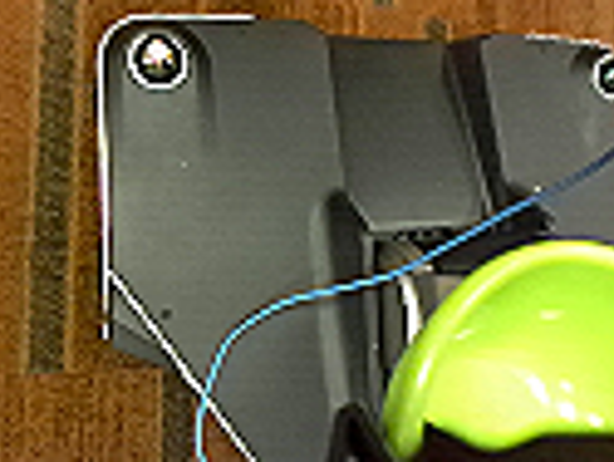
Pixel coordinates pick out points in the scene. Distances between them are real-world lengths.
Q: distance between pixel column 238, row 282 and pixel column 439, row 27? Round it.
27 in
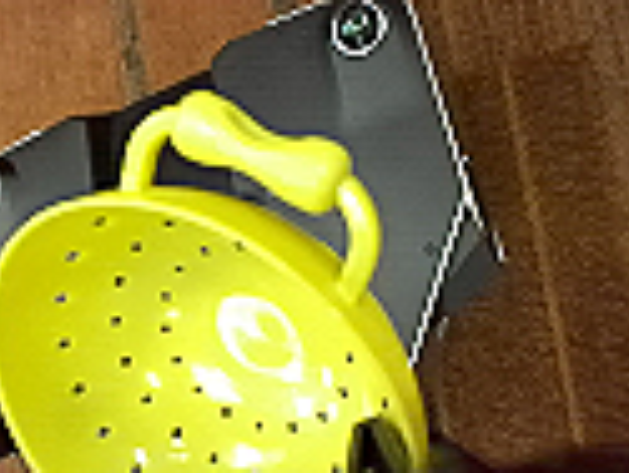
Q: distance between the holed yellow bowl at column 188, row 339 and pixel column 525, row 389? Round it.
25 in
